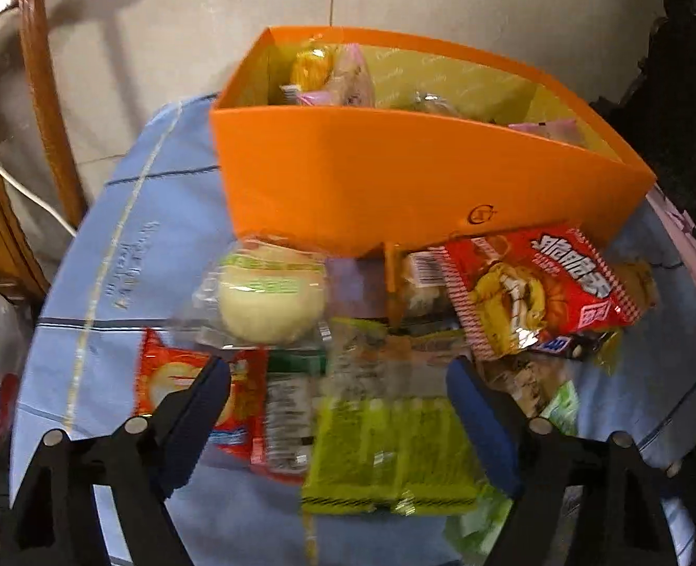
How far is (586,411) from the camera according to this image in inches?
6.81

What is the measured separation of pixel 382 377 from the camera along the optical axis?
0.148m

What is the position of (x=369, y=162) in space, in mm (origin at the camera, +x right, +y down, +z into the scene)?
(11, -62, 158)

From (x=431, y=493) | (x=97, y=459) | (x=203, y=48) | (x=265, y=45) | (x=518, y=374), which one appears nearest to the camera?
(x=97, y=459)

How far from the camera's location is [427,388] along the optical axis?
0.143 meters

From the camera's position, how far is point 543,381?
0.509 feet

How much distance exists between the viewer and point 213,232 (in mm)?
234

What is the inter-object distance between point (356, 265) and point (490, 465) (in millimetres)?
169

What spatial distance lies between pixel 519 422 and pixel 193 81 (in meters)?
0.487

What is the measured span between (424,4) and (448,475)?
17.93 inches

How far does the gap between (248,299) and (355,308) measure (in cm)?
7.5

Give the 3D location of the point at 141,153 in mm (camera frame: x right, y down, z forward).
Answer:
(-235, -148, 294)

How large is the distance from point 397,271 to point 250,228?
9.7 centimetres

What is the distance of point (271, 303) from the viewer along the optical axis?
0.158 metres

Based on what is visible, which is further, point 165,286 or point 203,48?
point 203,48

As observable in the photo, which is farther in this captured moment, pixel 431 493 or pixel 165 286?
pixel 165 286

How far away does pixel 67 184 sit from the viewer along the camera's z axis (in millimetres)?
250

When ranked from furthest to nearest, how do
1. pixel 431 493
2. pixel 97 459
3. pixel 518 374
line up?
pixel 518 374 > pixel 431 493 > pixel 97 459

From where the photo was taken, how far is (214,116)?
126mm

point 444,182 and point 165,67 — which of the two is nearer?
point 444,182

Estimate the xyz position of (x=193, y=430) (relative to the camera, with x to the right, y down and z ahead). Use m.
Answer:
(-0.042, 0.041, 0.075)

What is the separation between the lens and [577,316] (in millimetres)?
143

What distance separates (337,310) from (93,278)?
0.650 feet
